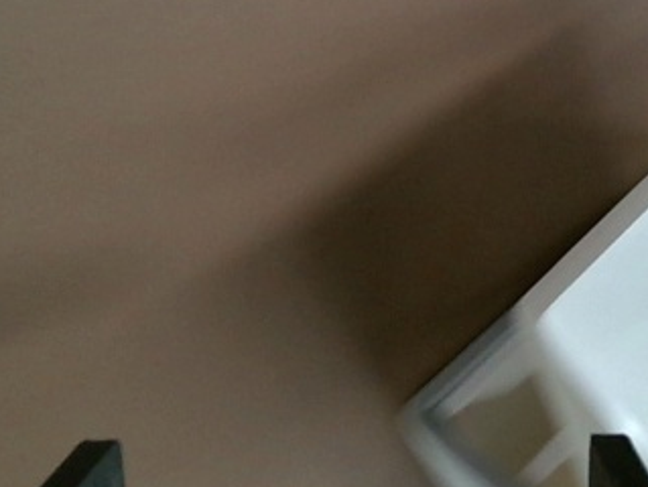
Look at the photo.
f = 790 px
Depth of point (86,242) from the viewer? approximately 336 millimetres
From this vantage point, how far off is point (496,348)? approximately 471 millimetres
What distance separates point (496,348) from point (317,167)? approximately 172 millimetres
For this image, determine the depth of point (317,167). approximately 378 millimetres
Find the distance between point (185,193) and the camera. approximately 349 millimetres
